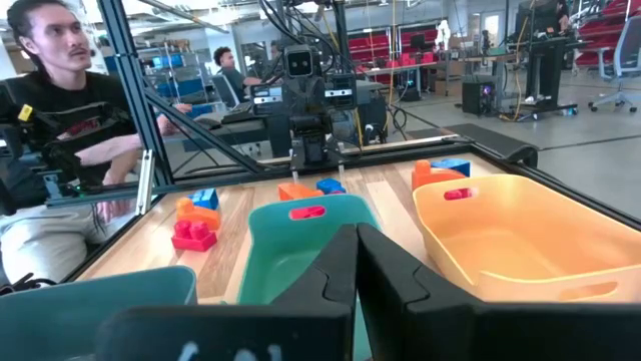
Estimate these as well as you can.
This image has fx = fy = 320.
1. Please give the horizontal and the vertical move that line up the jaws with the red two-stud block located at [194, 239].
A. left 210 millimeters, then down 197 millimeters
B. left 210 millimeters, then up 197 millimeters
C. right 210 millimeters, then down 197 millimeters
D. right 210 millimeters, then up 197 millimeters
A
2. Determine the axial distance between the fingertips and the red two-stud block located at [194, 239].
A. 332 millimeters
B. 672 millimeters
A
